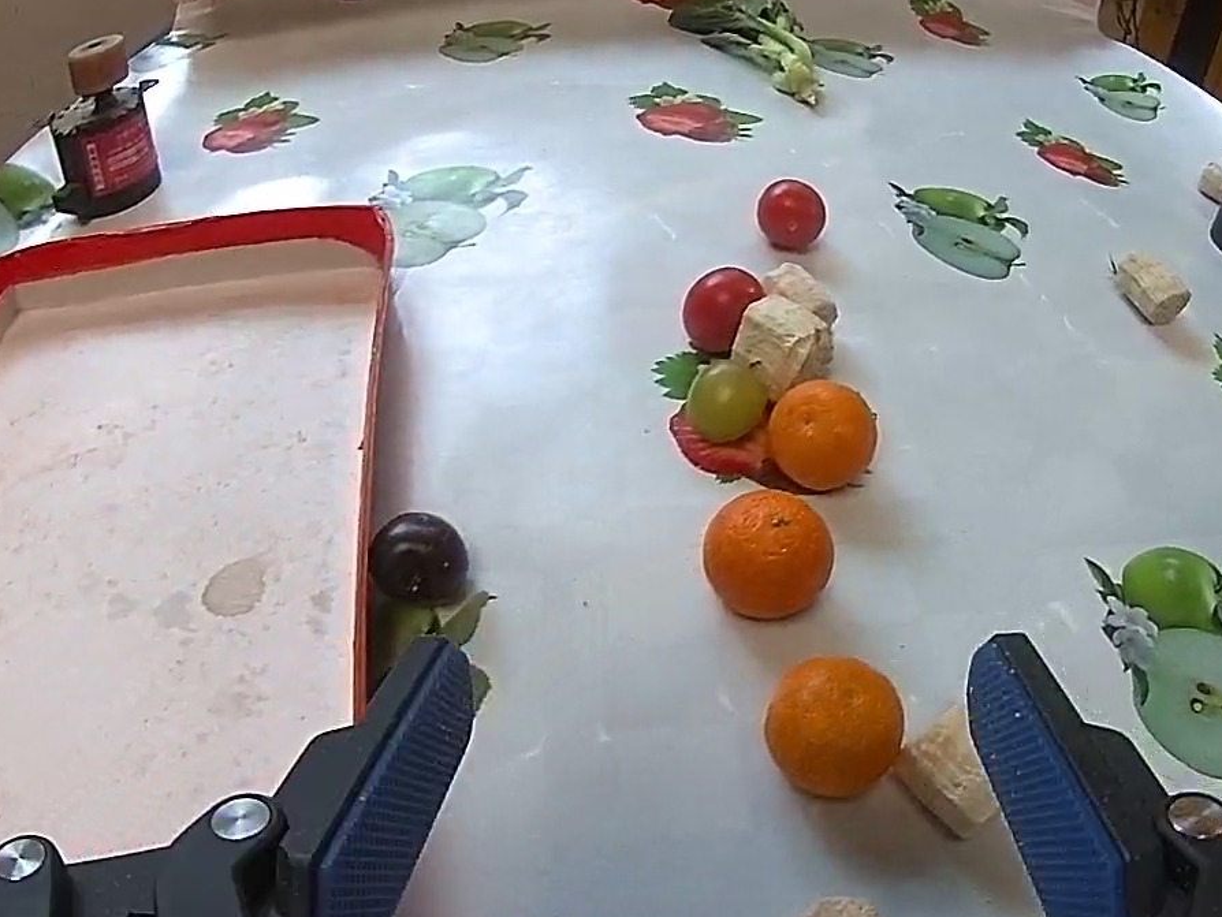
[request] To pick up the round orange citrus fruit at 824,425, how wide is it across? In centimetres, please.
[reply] 3.4 cm
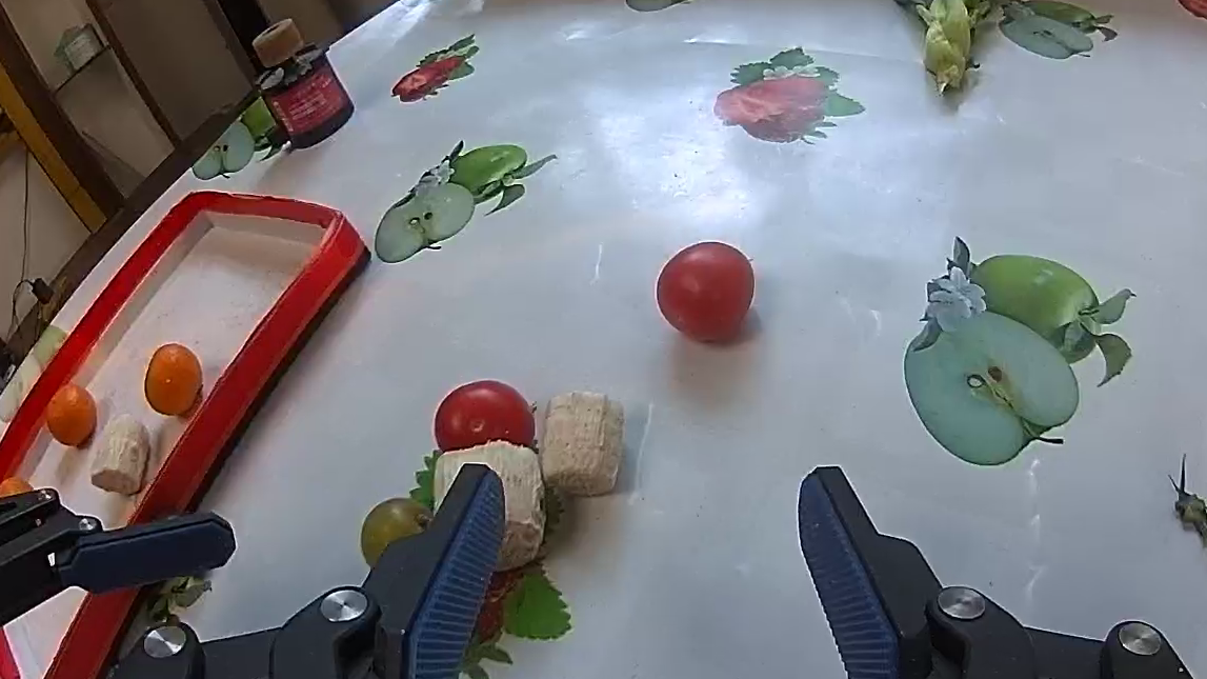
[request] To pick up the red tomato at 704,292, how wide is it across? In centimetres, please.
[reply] 3.1 cm
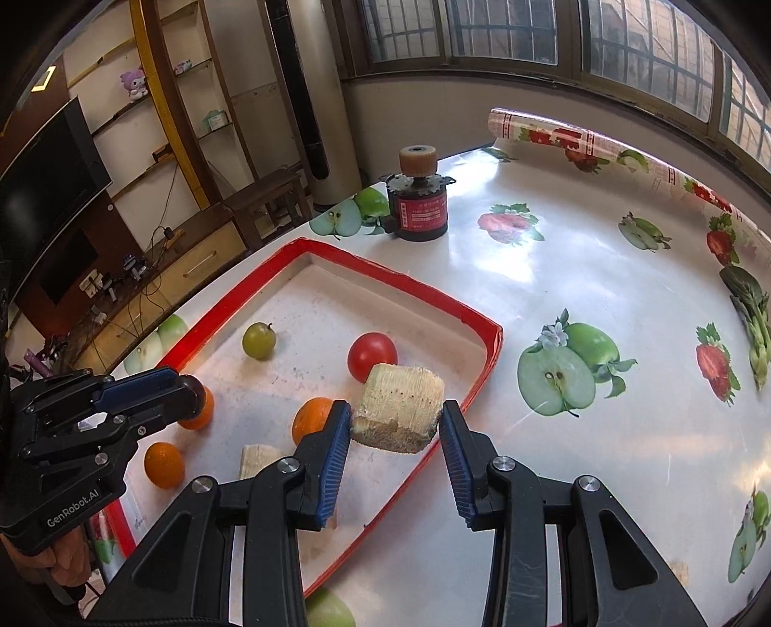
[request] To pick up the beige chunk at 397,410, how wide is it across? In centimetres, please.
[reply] 2.9 cm
